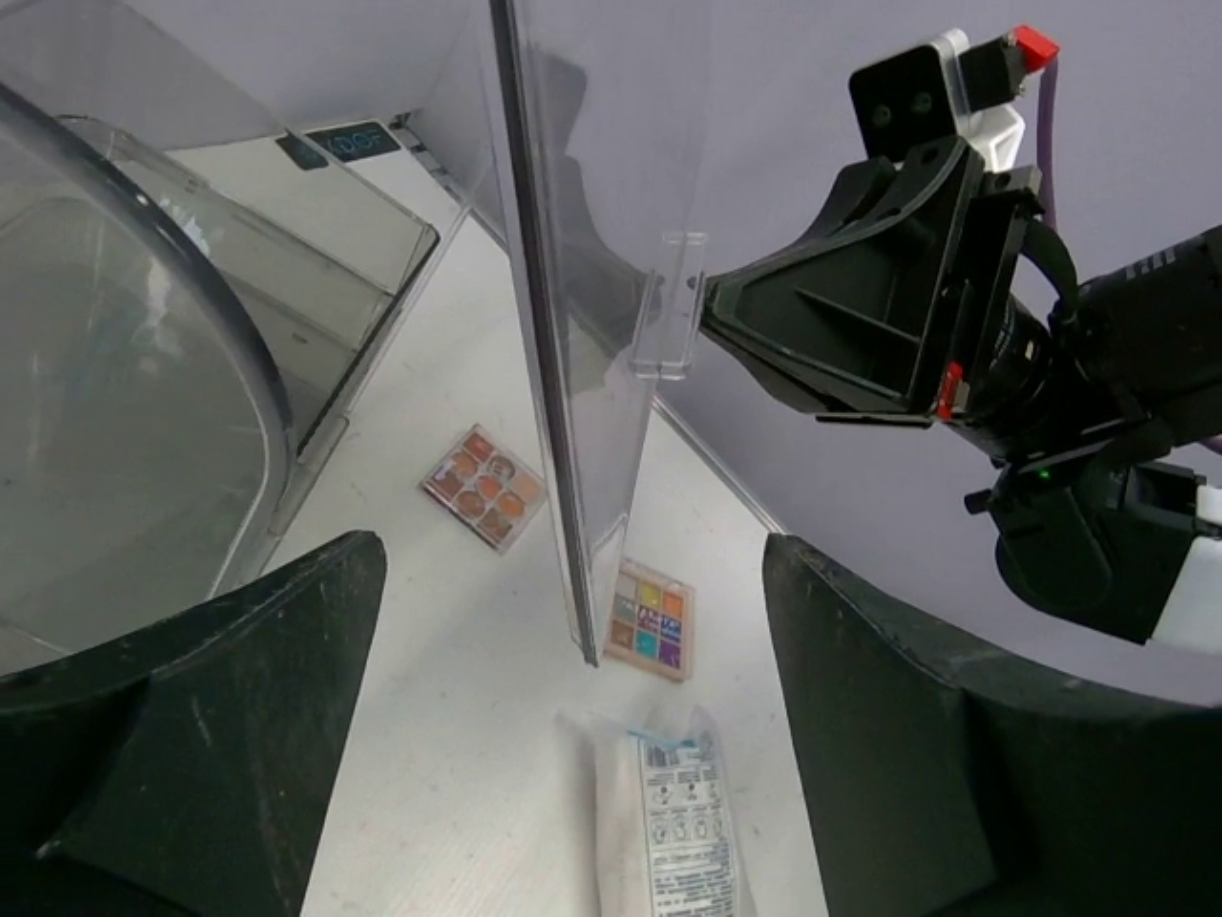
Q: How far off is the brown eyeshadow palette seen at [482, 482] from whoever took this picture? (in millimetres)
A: 497mm.
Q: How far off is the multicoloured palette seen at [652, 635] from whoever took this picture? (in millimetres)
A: 513mm.
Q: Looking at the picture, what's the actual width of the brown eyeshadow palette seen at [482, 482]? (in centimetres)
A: 7.1cm.
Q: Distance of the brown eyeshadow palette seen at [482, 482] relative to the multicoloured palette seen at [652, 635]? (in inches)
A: 6.1in.
